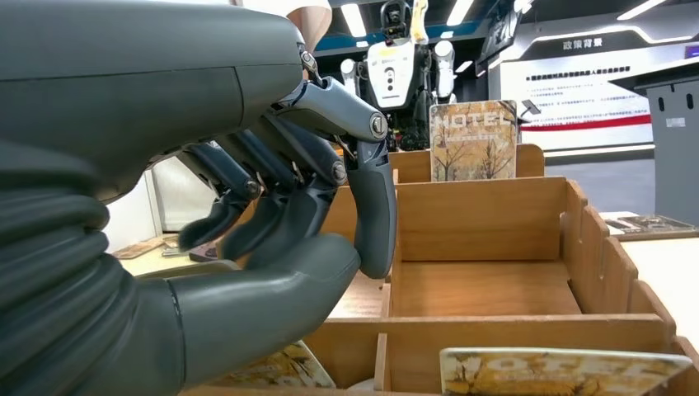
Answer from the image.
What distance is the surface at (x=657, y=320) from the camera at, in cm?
12
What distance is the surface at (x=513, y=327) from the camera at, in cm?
12
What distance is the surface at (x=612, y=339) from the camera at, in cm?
12
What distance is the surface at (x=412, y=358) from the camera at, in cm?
13
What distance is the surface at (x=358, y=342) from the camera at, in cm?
13
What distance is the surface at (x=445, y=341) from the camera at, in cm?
13
